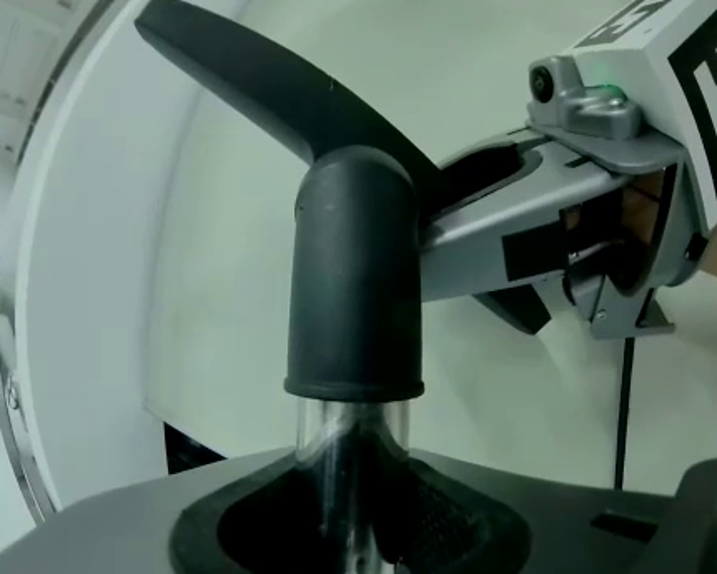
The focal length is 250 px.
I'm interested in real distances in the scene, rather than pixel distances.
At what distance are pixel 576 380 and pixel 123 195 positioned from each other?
1.845 ft

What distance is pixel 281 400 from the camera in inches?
10.27

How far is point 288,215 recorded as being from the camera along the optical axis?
28.3cm

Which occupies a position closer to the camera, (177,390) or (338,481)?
(338,481)

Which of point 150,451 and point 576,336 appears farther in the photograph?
point 150,451

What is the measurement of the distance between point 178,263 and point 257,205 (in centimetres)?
16.0

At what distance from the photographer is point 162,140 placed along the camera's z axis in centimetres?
30.0

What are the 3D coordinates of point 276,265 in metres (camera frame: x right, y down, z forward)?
(-0.092, -0.026, 0.280)

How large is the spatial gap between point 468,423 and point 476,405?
0.064ft

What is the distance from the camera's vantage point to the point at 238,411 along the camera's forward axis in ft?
0.91

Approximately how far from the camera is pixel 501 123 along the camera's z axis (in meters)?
0.23

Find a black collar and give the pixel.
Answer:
(353, 287)

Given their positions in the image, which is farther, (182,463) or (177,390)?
(182,463)

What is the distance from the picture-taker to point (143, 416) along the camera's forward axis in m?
0.28

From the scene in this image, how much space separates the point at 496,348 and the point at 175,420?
0.46m

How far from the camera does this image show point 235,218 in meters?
0.30

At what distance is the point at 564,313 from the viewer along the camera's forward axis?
0.637 feet

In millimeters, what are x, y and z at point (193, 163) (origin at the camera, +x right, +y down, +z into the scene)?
(-256, -205, 344)
